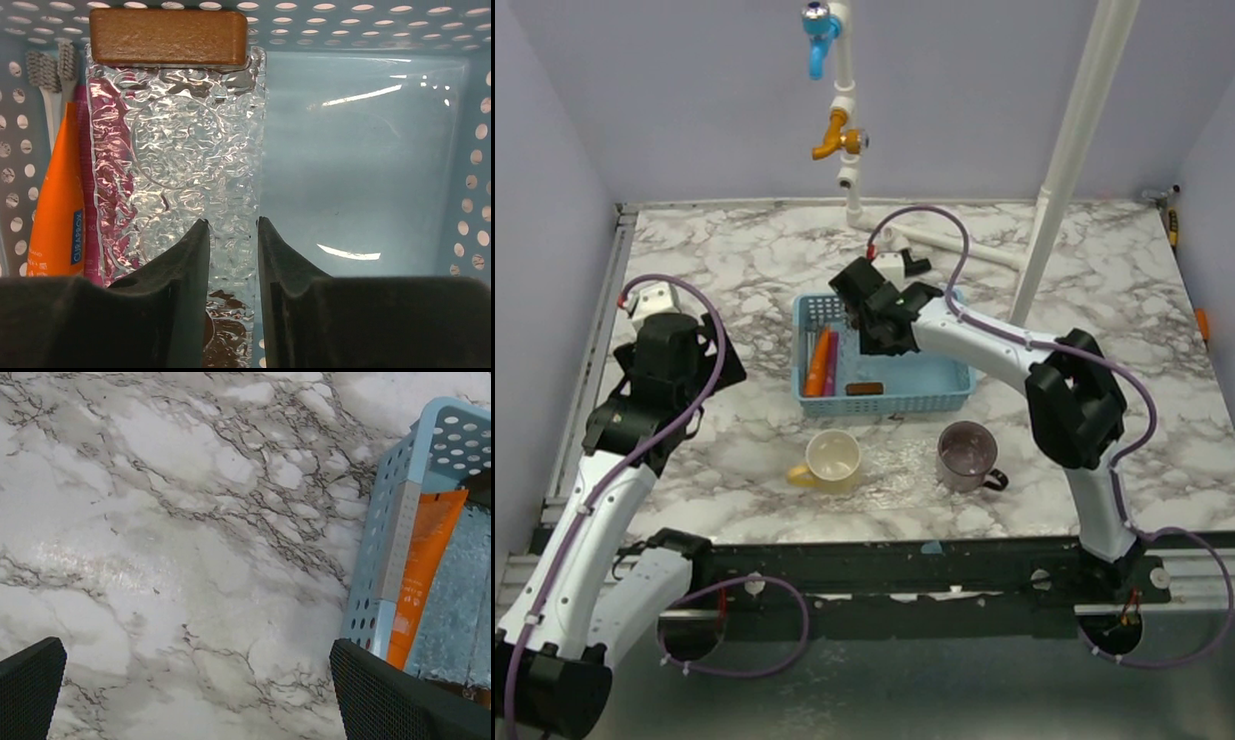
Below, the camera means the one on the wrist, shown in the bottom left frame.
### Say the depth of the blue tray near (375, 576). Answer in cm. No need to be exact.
31

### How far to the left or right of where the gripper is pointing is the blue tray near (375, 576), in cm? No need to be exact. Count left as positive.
-12

